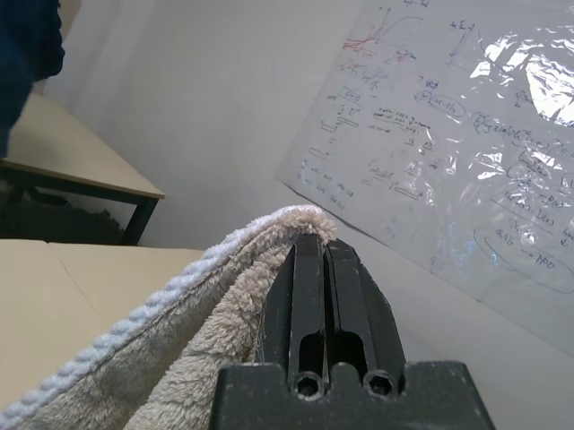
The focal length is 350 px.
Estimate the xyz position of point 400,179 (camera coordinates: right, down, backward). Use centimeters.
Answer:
(39.3, -12.0, -115.8)

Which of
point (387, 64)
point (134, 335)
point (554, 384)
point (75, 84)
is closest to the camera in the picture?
point (134, 335)

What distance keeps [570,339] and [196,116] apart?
5.326ft

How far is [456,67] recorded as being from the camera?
1.112m

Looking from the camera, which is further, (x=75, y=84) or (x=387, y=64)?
(x=75, y=84)

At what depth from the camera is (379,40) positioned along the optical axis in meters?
1.275

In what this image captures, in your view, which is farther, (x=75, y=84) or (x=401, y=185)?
(x=75, y=84)

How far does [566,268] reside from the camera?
2.927 feet

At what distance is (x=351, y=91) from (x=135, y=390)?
1.324m

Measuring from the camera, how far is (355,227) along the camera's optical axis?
1.216m

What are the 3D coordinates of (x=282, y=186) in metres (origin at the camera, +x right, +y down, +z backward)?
(0.005, -0.117, -1.414)

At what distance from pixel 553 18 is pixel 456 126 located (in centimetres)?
37.7

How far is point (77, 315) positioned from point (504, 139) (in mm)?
1144

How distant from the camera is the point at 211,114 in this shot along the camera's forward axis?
1.676 metres

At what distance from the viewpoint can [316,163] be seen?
4.399 feet

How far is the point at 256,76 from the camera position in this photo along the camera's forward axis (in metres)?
1.551

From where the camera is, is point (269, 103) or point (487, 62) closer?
point (487, 62)

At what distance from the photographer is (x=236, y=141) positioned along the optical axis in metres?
1.575

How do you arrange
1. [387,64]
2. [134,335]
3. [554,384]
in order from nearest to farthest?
[134,335] → [554,384] → [387,64]

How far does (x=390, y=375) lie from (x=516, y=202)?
1104mm

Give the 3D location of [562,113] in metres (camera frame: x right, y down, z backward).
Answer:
(0.765, -0.280, -0.946)

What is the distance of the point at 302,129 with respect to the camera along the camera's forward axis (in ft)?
4.575

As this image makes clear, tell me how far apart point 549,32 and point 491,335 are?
2.851ft
